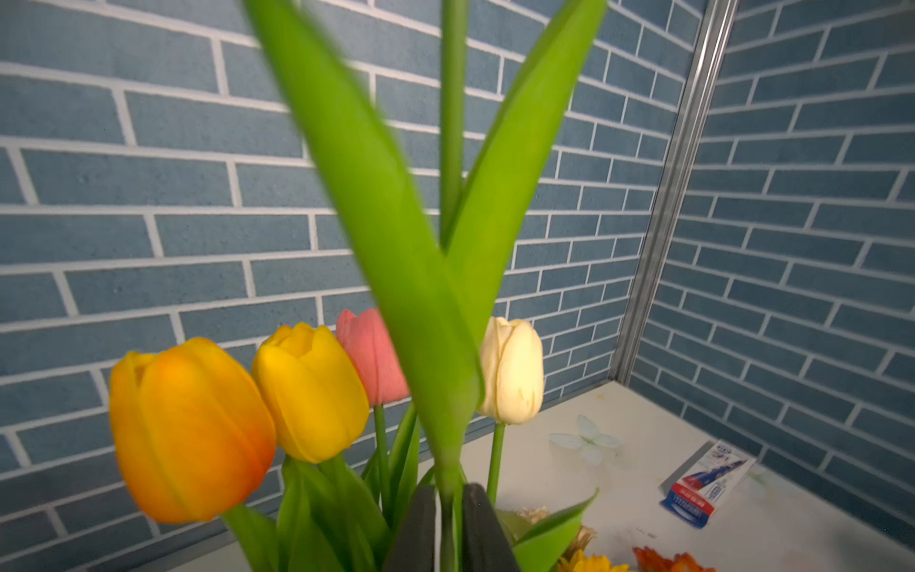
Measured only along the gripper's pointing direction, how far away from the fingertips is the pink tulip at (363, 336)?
2.0 in from the fingertips.

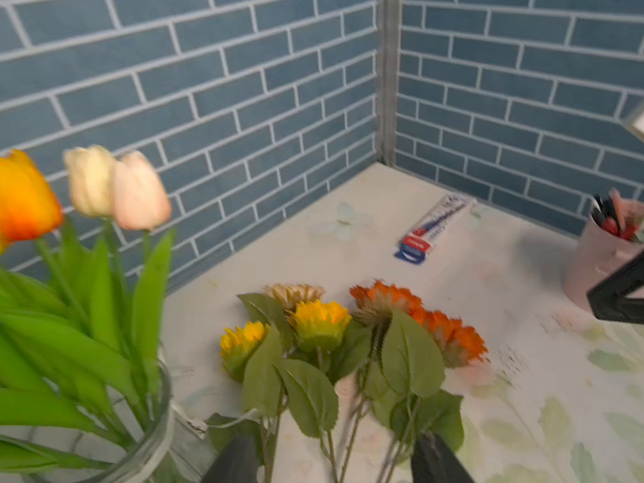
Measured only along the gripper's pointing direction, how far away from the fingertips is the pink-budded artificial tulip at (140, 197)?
5.8 in from the fingertips.

